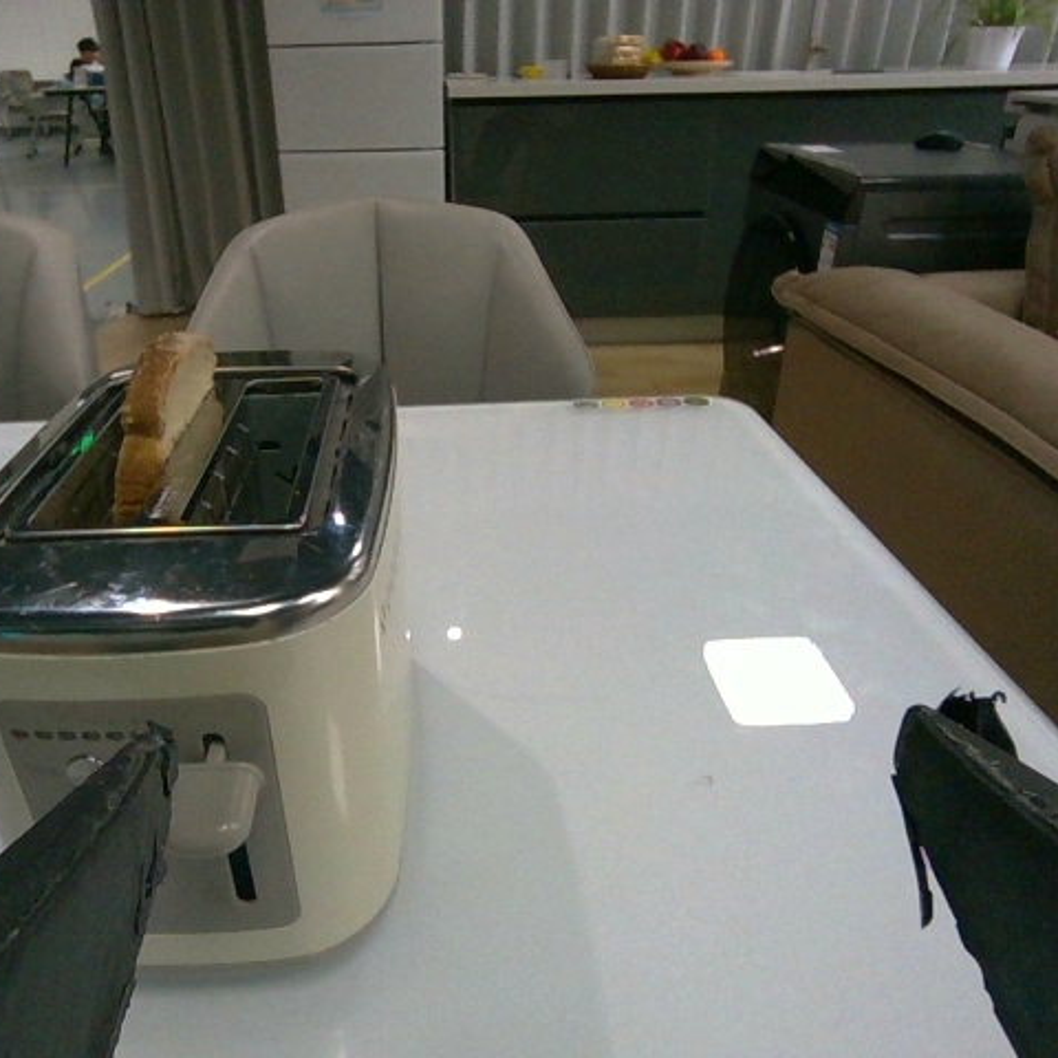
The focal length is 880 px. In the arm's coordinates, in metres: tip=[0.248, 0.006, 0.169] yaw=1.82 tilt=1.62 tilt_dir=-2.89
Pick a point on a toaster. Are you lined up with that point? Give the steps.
Toaster: at (170, 664)
Spot straight below the gripper: below the image
Gap right in the image ≈ -0.087 m
Gap up in the image ≈ 0.130 m
Image right, in the arm's axes = (cos(yaw), sin(yaw)) = (cos(1.82), sin(1.82)) = (-0.247, 0.969)
Image up, in the arm's axes = (-sin(yaw), cos(yaw)) = (-0.969, -0.247)
Move = gap right · image right + gap up · image up = -0.087 · (-0.247, 0.969) + 0.130 · (-0.969, -0.247) = (-0.104, -0.116) m
Goal = tip + move = (0.248, 0.006) + (-0.104, -0.116) = (0.144, -0.110) m
Length of the move = √((-0.104)² + (-0.116)²) = 0.156 m
Lined up (within 0.02 m)? 0.156 ≥ 0.02, so no
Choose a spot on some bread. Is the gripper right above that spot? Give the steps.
Bread: at (166, 417)
Spot straight below the gripper: below the image
Gap right in the image ≈ -0.112 m
Gap up in the image ≈ 0.241 m
Image right, in the arm's axes = (cos(yaw), sin(yaw)) = (cos(1.82), sin(1.82)) = (-0.247, 0.969)
Image up, in the arm's axes = (-sin(yaw), cos(yaw)) = (-0.969, -0.247)
Move = gap right · image right + gap up · image up = -0.112 · (-0.247, 0.969) + 0.241 · (-0.969, -0.247) = (-0.206, -0.168) m
Goal = tip + move = (0.248, 0.006) + (-0.206, -0.168) = (0.042, -0.162) m
Length of the move = √((-0.206)² + (-0.168)²) = 0.266 m
Lined up (within 0.02 m)? 0.266 ≥ 0.02, so no
